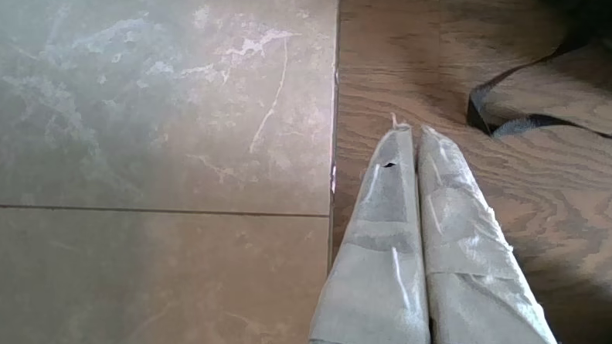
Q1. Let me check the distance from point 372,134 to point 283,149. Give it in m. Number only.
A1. 0.115

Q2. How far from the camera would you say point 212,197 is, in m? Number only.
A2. 0.642

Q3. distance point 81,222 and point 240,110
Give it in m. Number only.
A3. 0.243

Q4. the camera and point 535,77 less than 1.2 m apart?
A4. yes

